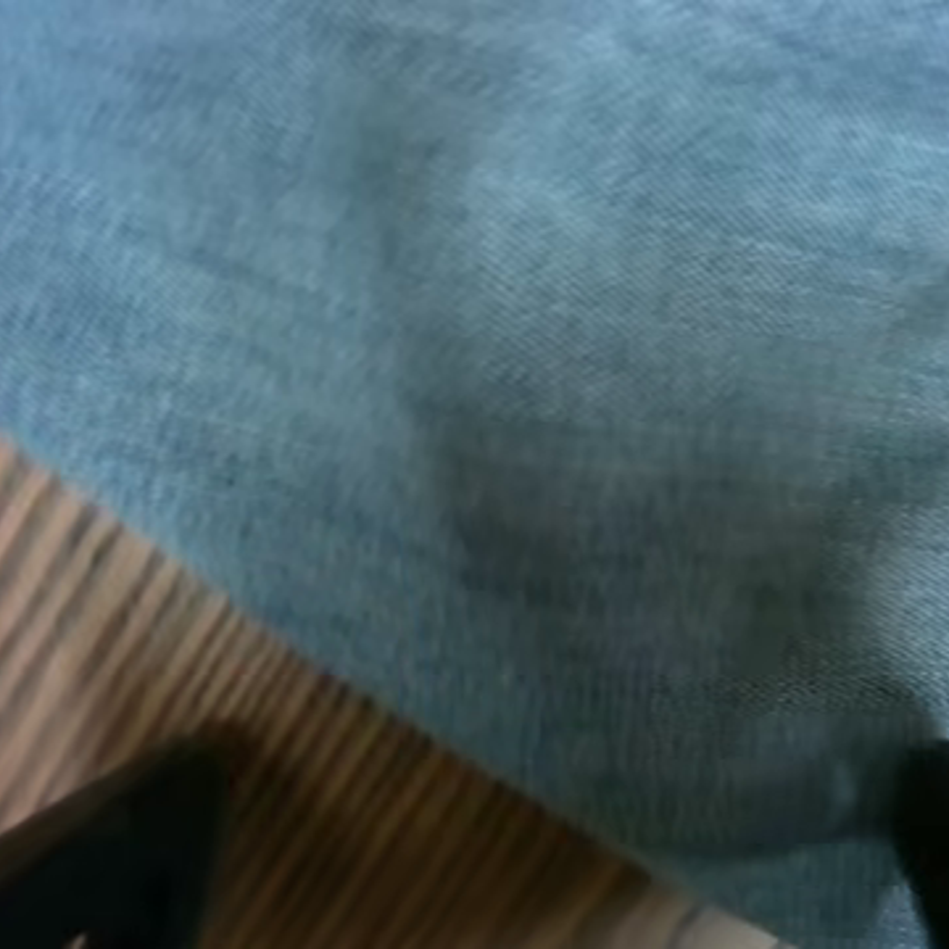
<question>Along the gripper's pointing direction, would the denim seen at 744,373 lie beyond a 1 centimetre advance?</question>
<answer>yes</answer>
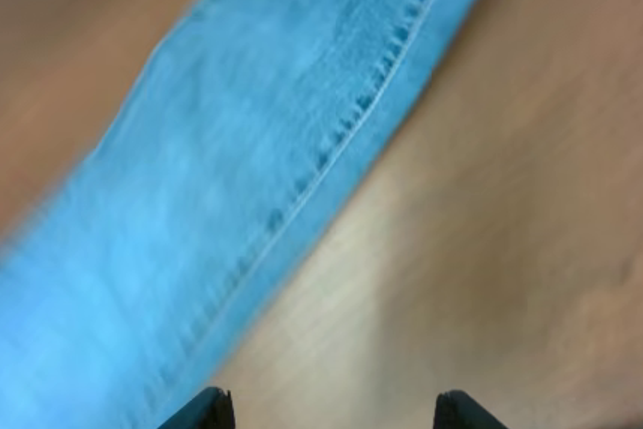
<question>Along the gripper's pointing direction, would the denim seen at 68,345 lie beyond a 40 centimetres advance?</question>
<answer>no</answer>
